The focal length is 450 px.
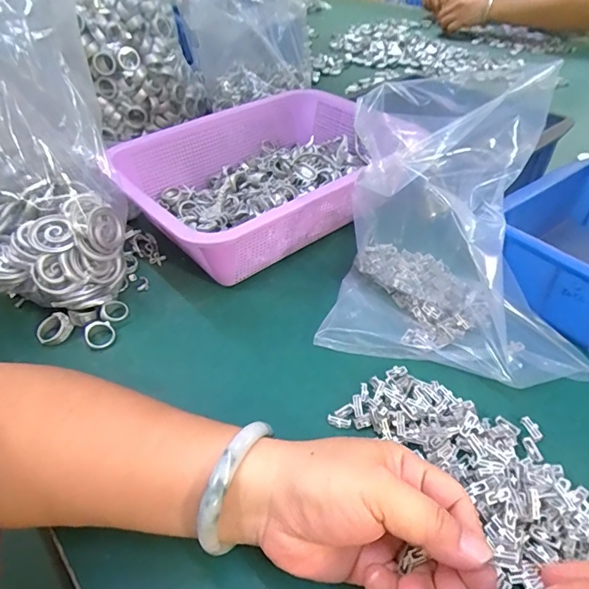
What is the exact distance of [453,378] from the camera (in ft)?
1.13

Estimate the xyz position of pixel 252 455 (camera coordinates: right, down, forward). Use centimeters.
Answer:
(-2.1, 8.0, 22.5)

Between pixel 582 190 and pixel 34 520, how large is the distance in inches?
21.14

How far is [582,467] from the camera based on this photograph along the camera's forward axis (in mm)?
287

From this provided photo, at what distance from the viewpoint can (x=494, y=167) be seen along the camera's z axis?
305 millimetres

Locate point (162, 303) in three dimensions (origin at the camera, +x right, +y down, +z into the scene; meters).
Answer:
(-0.121, 0.008, 0.409)

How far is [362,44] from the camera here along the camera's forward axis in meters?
0.94

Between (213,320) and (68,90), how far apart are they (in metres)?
0.22

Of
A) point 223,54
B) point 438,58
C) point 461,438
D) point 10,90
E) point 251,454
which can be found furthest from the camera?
point 438,58

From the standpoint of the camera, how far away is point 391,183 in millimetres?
317

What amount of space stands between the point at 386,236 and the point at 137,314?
244 millimetres

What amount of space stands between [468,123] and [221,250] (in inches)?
7.88

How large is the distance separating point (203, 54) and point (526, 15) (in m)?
0.70

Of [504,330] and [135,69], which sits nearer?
[504,330]

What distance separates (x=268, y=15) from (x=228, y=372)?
49.3 centimetres

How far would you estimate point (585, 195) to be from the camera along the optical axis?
45.8 cm

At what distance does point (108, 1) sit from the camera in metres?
0.52

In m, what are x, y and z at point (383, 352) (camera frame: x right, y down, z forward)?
(0.072, 0.047, 0.364)

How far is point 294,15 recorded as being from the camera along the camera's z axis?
60.8 cm

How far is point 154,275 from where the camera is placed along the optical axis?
439 mm

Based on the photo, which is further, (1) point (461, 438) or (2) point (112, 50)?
(2) point (112, 50)

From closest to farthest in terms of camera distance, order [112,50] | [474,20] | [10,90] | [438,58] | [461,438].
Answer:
[461,438]
[10,90]
[112,50]
[438,58]
[474,20]

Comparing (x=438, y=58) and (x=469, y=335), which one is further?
(x=438, y=58)
